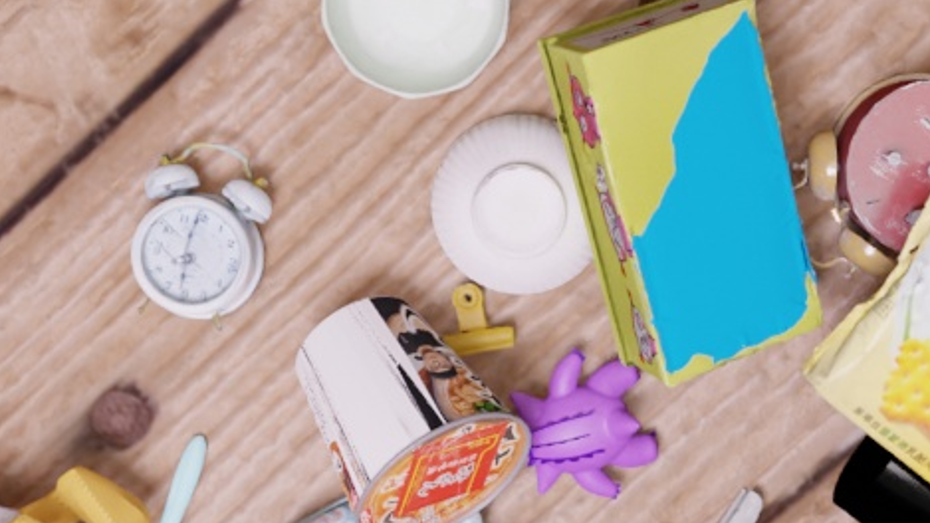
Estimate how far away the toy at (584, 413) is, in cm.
119.9
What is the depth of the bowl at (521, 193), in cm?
116.6
